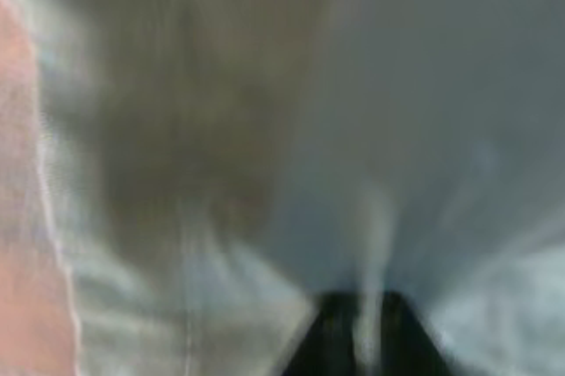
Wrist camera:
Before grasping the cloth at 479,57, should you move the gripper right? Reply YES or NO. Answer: YES
